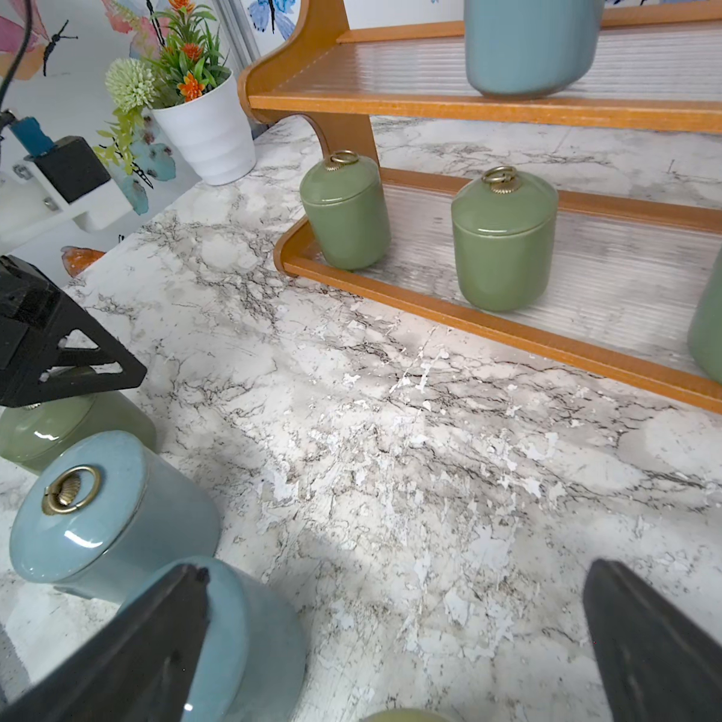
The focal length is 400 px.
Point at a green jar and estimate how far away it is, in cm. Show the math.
Pixel: (505, 206)
Opposite edges: (454, 238), (553, 238)
Span in pixels = 553 − 454 = 99 px
True span ≈ 6.9 cm
Depth = focal length × true span ÷ span in pixels = 400 × 6.9 ÷ 99 = 27.9 cm
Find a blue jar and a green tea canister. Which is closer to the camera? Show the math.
Blue jar: pixel (529, 41), depth ≈ 20.8 cm
Green tea canister: pixel (341, 189), depth ≈ 34.3 cm
Compare the depths: 20.8 < 34.3
Closer to the camera: blue jar
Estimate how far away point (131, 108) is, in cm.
52.7
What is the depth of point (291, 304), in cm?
42.0
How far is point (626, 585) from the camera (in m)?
0.08
